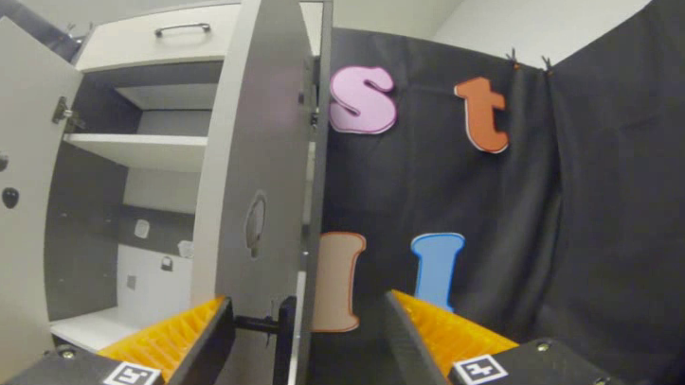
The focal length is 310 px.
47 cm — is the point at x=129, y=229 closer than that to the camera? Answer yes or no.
No.
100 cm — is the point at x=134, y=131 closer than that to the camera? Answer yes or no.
Yes.
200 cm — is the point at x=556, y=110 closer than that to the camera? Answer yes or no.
Yes.
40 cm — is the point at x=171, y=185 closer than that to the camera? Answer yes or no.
No.
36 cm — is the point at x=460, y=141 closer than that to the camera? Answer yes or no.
No.
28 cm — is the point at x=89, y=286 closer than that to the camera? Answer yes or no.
No.
